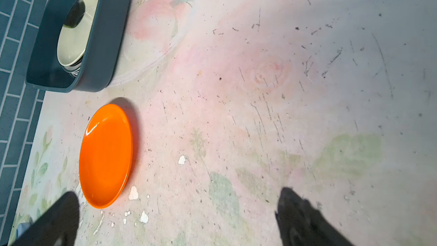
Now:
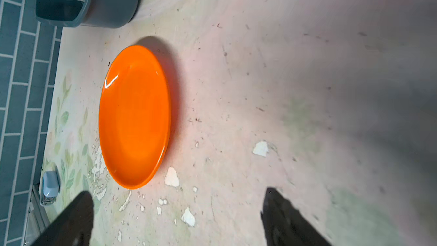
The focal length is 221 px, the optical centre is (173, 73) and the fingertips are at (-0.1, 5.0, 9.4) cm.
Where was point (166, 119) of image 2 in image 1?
[130, 151]
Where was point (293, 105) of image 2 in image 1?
[194, 133]
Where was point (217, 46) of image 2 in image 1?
[160, 103]
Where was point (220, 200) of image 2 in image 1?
[162, 198]
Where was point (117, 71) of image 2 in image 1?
[96, 122]
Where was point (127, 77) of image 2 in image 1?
[103, 125]
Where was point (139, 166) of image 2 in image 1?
[110, 188]
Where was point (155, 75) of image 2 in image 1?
[122, 123]
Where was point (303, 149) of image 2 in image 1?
[199, 155]
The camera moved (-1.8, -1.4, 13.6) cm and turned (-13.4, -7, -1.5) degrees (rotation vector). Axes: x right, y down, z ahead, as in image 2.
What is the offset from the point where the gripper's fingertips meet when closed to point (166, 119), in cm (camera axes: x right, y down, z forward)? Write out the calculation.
In image 1: (130, 151)
Lens distortion: small, but non-square pixels can throw off triangulation
Depth: about 21.3 cm
Right of the camera: about -0.7 cm
Down from the camera: about 4.1 cm
From the fingertips = (right, down, depth) - fingertips = (-0.7, 4.1, 21.3) - (-0.1, 5.0, 9.4) = (-0.6, -0.9, 11.9) cm
Between the fingers? no
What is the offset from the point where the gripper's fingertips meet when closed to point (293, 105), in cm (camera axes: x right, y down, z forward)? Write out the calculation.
In image 1: (194, 133)
Lens distortion: small
Without the rotation = (194, 133) rotated by (13.4, 7, 1.5) degrees = (220, 81)
Shift in x = 220 - 293 = -73 px
Pixels from centre = 220 - 173 = 47 px
Depth = (focal length * move right - pixels from centre * move ahead) / shift = (221 * (-1.8) - 47 * 13.6) / (-73) = (-397.8 - 639.2) / (-73) = -1037 / (-73) = 14.2 cm
Right of the camera: about 7.7 cm
Down from the camera: about 1.9 cm
From the fingertips = (right, down, depth) - fingertips = (7.7, 1.9, 14.2) - (-0.1, 5.0, 9.4) = (7.8, -3.1, 4.8) cm
Between the fingers? no
